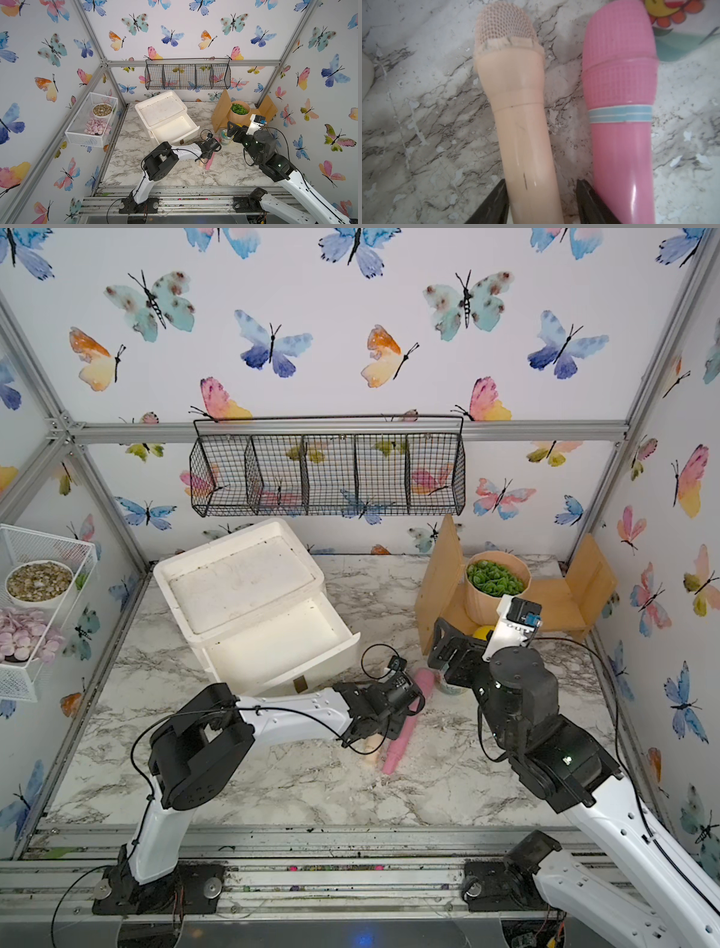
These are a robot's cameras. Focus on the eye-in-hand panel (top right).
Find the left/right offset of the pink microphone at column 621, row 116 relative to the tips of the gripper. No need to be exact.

2 in right

